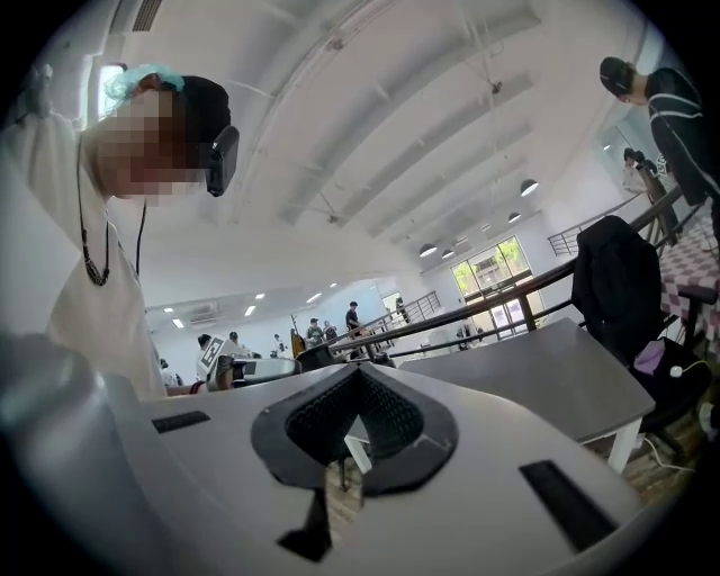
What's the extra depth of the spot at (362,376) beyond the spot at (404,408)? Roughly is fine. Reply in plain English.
The depth gap between the spot at (404,408) and the farther spot at (362,376) is 29 millimeters.
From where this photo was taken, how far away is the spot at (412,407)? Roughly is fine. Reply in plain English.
The distance between the lens and the spot at (412,407) is 66 millimeters.
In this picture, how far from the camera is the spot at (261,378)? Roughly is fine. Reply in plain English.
The spot at (261,378) has a depth from the camera of 188 millimeters.
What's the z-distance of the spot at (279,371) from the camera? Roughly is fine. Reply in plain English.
From where the picture was taken, the spot at (279,371) is about 195 millimeters away.
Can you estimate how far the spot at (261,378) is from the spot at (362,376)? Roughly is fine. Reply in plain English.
The distance separating the spot at (362,376) and the spot at (261,378) is roughly 170 millimeters.
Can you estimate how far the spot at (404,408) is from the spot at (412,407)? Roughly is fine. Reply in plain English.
The segment joining the spot at (412,407) and the spot at (404,408) has a length of 5 millimeters.
